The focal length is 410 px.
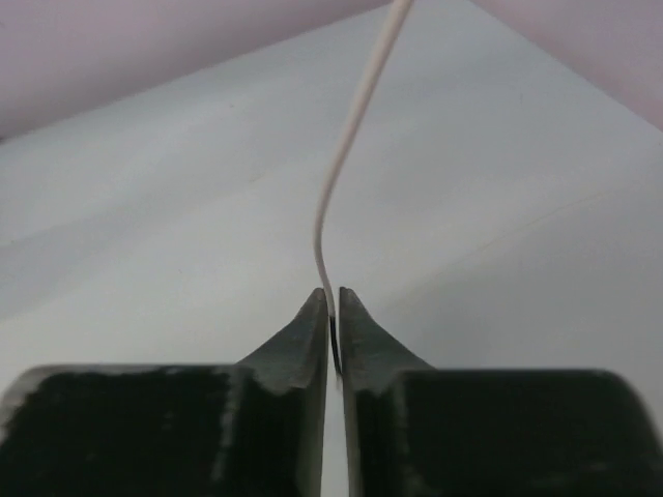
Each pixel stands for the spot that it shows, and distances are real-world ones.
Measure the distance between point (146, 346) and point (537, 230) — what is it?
13.92 inches

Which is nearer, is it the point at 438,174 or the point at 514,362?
the point at 514,362

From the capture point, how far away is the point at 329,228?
15.27 inches

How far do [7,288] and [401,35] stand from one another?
56.1 centimetres

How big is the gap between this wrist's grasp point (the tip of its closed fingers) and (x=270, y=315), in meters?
0.20

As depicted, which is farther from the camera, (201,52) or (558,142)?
(201,52)

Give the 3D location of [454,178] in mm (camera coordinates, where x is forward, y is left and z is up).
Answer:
(403, -117, 73)

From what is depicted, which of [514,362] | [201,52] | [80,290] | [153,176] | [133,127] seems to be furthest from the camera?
[201,52]

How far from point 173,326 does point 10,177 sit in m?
0.34

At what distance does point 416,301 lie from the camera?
0.33 meters

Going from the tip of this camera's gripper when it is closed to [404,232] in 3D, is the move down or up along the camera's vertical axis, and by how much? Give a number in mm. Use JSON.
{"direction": "up", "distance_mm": 34}

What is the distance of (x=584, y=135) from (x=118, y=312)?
489 millimetres

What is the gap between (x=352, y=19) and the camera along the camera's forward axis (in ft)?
1.99

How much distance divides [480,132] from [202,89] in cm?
36.7

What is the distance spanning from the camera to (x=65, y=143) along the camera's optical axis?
0.52m

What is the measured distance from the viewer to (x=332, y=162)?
1.436 ft

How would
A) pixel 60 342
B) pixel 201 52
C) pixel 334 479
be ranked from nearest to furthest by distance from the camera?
pixel 334 479
pixel 60 342
pixel 201 52

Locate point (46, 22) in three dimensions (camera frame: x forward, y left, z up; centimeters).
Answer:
(50.5, 36.5, 28.9)

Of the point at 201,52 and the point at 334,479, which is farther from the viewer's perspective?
the point at 201,52

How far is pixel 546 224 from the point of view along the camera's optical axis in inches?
14.15

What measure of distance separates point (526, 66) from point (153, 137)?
466 mm

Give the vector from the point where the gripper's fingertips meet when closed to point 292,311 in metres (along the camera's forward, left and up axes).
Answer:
(0.193, 0.036, -0.034)

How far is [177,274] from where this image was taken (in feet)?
1.24

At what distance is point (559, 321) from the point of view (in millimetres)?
309

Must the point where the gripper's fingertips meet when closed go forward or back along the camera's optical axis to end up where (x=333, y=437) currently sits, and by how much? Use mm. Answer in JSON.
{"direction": "forward", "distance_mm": 134}

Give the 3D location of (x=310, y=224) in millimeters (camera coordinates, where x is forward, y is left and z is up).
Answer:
(394, 25, 26)

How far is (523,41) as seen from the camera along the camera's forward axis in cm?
51.6
